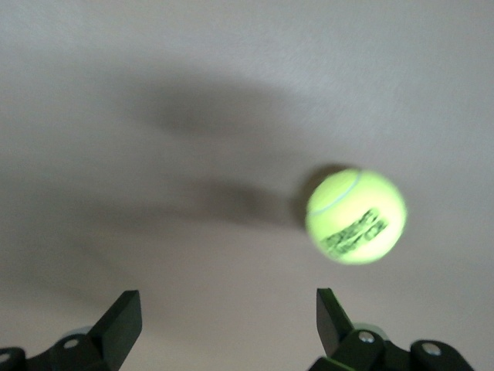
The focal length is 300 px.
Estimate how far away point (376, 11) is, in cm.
21.2
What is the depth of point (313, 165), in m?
0.246
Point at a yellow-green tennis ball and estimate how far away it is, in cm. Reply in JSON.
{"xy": [356, 217], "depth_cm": 18.7}
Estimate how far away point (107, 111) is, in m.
0.239
